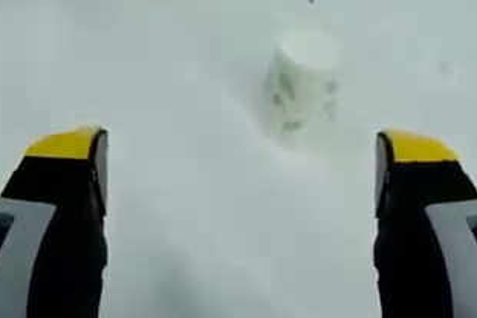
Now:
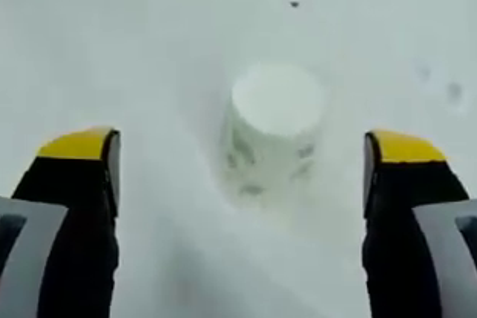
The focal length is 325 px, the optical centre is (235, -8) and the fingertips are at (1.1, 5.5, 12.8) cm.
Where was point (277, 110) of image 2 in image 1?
[309, 54]
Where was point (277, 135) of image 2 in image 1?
[312, 69]
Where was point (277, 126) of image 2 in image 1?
[311, 63]
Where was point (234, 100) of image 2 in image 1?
[280, 49]
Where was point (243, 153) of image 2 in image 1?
[287, 90]
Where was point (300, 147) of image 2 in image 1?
[326, 81]
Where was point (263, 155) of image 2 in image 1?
[301, 89]
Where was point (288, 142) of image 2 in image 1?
[318, 76]
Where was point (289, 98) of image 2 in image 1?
[317, 49]
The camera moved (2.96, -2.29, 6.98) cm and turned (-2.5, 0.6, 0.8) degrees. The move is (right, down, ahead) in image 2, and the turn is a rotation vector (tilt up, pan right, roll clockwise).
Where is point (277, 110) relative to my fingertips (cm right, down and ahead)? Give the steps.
Match in image 1: (309, 54)
Lens distortion: small
Without the rotation = (309, 54) rotated by (2.5, -0.6, -0.8) degrees = (306, 38)
Disparity in y = 38 − 110 = -72 px
Pixels from centre = 38 − (-8) = 46 px
Depth = (focal length × move down − pixels from centre × move ahead) / disparity = (325 × (-2.29) − 46 × 6.98) / (-72) = (-744.25 − 321.08) / (-72) = -1065.33 / (-72) = 14.8 cm
Right of the camera ≈ 2.0 cm
Down from the camera ≈ 5.7 cm
Offset = (right, down, depth) − fingertips = (2.0, 5.7, 14.8) − (1.1, 5.5, 12.8) = (0.9, 0.2, 2.0) cm
Between the fingers? no
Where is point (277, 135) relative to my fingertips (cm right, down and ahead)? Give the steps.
Match in image 1: (312, 69)
Lens distortion: too large to triangulate
Depth ≈ 13.4 cm
Right of the camera ≈ 1.9 cm
Down from the camera ≈ 6.4 cm
Offset = (right, down, depth) − fingertips = (1.9, 6.4, 13.4) − (1.1, 5.5, 12.8) = (0.8, 0.9, 0.6) cm
Between the fingers? maybe
